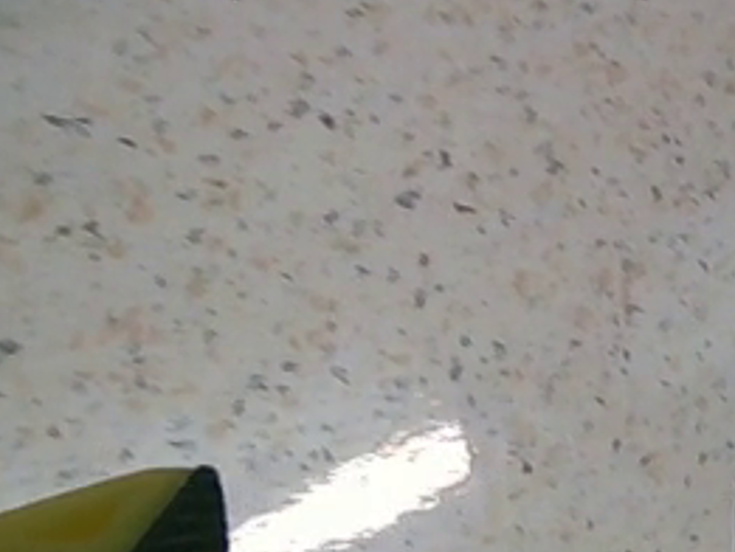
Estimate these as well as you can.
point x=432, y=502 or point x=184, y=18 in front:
Point x=184, y=18.
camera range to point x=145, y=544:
0.08 meters.
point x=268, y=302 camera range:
0.19 meters.
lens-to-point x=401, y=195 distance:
0.20 meters.
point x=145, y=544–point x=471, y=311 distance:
0.13 meters.
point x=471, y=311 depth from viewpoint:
0.21 meters.
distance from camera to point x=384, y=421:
0.20 meters.
